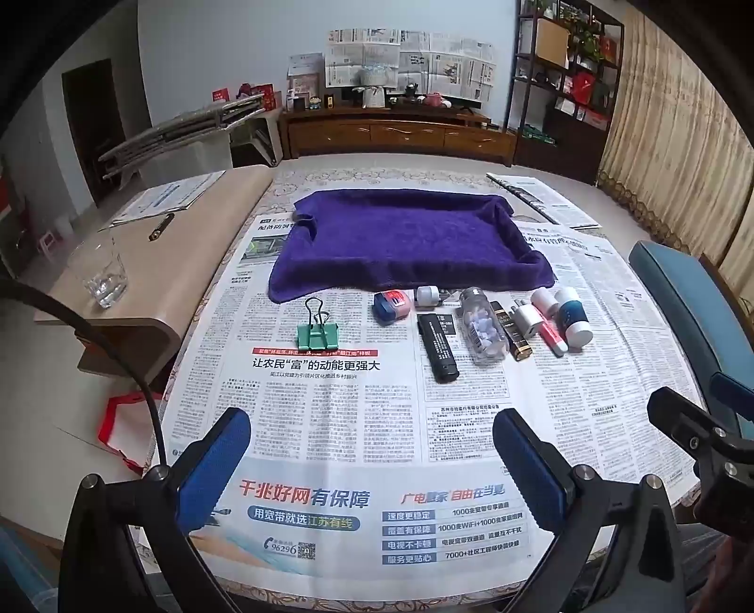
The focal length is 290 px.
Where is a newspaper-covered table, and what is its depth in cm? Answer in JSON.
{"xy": [330, 425], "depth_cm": 24.7}
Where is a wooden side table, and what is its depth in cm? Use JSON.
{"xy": [179, 264], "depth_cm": 33.5}
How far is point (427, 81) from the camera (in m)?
1.56
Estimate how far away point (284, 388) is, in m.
0.27
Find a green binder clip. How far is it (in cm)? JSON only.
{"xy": [317, 330], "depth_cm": 29.5}
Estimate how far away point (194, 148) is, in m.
1.03
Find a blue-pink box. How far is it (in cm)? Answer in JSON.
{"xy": [390, 307], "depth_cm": 31.2}
